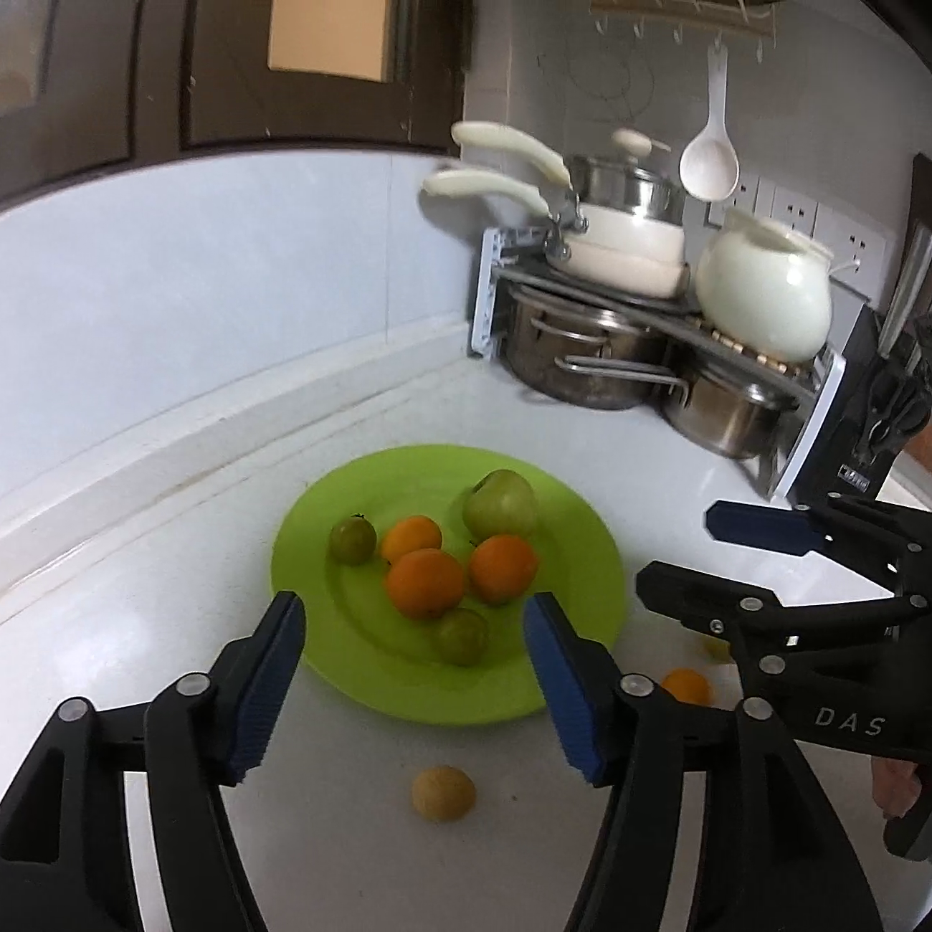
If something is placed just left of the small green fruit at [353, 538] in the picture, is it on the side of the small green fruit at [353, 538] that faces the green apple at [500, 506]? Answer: no
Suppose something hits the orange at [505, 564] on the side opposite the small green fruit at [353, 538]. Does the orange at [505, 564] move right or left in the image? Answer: left
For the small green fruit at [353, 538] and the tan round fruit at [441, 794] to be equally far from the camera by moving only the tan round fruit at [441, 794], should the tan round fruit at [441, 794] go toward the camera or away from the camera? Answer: away from the camera
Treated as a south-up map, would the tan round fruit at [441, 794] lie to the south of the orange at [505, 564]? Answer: no
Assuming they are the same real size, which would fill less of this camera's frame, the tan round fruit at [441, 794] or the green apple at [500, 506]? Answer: the green apple
